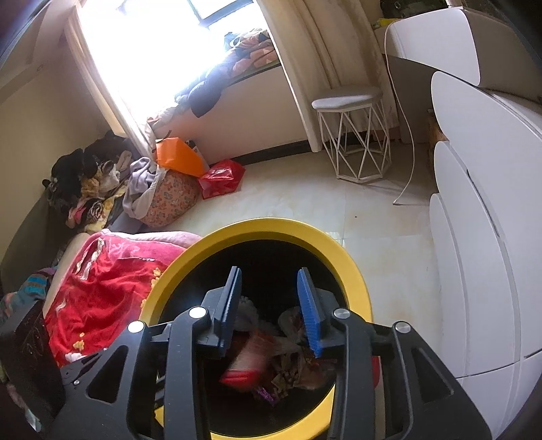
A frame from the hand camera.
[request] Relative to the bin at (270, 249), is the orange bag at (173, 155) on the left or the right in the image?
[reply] Left
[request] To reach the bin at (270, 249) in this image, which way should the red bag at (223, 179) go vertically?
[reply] Down
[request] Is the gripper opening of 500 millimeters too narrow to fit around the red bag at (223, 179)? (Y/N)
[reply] N
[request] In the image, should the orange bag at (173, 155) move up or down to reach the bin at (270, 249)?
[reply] Down
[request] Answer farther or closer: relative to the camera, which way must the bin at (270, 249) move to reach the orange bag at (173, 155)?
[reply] Farther
